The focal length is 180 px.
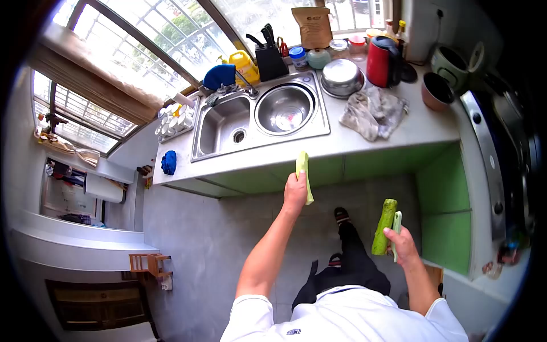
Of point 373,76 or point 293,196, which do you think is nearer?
point 293,196

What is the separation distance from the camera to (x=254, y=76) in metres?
0.845

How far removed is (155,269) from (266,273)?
2.039 meters

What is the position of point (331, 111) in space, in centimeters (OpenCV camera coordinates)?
(25.0, -27.7, 68.2)

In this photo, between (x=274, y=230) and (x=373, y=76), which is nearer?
(x=274, y=230)

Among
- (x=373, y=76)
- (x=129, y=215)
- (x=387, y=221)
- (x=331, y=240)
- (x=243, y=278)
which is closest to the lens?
(x=243, y=278)

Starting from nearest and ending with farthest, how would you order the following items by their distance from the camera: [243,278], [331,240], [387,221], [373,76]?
[243,278] → [387,221] → [373,76] → [331,240]

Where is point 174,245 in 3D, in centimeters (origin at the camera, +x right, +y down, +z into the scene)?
(-125.8, 87.8, 185.7)

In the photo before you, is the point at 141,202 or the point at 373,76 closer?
the point at 373,76

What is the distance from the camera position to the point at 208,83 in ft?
2.323

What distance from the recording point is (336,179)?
1.134 metres

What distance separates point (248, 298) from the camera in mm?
296

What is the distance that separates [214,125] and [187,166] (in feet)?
1.060

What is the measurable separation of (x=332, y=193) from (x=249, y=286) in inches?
38.99

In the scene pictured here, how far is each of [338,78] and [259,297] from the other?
795mm

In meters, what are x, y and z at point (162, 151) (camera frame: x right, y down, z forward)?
(-0.802, -0.184, 1.091)

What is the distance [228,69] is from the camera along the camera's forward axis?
66.4 centimetres

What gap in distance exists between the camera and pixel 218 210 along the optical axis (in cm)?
171.4

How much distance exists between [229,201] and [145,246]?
1785 mm

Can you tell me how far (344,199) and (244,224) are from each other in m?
0.885

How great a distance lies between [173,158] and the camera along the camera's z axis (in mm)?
945

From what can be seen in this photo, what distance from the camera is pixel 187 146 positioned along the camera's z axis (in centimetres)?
97.1

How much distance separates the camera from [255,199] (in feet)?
5.251
